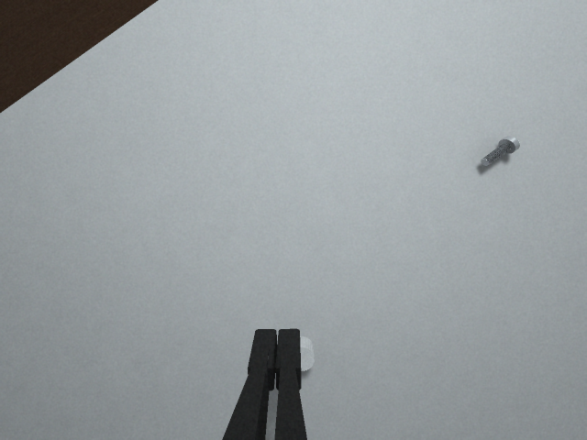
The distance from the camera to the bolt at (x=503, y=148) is 0.165 m.
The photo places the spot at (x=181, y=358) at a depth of 0.181 m.
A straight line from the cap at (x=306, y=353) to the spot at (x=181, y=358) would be 0.094 m long.
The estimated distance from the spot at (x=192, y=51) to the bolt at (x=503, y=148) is 0.224 m.
